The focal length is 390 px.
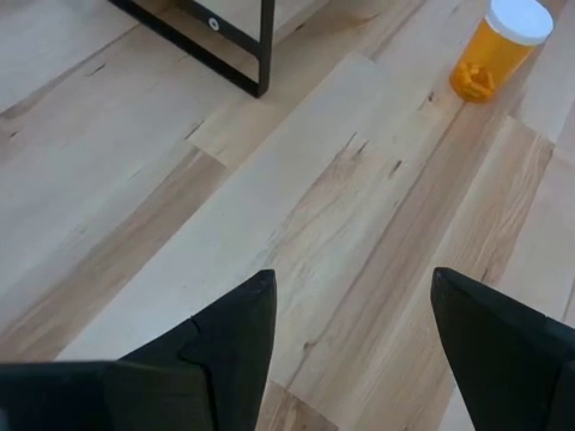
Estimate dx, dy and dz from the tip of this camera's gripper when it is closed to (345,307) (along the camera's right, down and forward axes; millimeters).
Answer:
(14, 31, 106)

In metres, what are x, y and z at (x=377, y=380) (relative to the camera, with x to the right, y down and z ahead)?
(0.047, 0.086, 0.199)

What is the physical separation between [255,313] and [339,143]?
0.200m

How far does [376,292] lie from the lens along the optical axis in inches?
8.65

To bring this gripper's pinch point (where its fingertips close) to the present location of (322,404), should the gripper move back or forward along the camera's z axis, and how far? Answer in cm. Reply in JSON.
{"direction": "forward", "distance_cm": 8.3}

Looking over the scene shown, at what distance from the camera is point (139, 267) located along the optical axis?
0.699 feet

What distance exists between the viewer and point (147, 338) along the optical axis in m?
0.198

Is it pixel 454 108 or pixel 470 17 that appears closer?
pixel 454 108

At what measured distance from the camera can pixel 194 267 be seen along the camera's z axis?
0.708 ft

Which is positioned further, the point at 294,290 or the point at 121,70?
the point at 121,70

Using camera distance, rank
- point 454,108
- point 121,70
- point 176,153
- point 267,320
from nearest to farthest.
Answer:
point 267,320 → point 176,153 → point 121,70 → point 454,108

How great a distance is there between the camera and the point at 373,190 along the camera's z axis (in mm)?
250

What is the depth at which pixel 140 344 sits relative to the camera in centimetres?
19.7

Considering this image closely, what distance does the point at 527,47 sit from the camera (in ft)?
0.800

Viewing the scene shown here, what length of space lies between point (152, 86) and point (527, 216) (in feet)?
0.886

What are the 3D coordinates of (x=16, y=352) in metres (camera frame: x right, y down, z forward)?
(-0.127, 0.064, 0.190)

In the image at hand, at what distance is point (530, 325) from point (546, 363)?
0.036 feet

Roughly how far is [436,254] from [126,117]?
213 mm

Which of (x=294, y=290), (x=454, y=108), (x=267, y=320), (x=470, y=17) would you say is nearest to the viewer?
(x=267, y=320)

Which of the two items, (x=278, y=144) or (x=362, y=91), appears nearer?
(x=278, y=144)

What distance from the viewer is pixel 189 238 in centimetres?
22.3

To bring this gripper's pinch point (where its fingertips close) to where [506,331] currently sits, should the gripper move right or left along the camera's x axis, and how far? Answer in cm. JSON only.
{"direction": "right", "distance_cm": 2.1}

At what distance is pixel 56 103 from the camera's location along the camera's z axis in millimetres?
253

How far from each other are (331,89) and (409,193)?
0.321 ft

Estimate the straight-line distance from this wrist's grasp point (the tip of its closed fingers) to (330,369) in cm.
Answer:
10.9

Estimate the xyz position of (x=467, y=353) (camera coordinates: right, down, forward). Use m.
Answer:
(0.040, 0.031, 0.083)

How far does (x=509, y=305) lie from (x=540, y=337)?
14 mm
